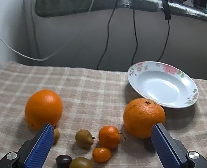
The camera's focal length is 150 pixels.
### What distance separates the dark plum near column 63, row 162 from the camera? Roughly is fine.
About 7 in.

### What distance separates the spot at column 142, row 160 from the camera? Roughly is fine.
About 8 in.

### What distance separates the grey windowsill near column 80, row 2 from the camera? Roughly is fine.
About 17 in.

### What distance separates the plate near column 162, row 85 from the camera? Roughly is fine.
About 14 in.

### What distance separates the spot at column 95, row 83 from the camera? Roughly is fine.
About 14 in.

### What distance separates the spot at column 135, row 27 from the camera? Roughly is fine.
About 18 in.

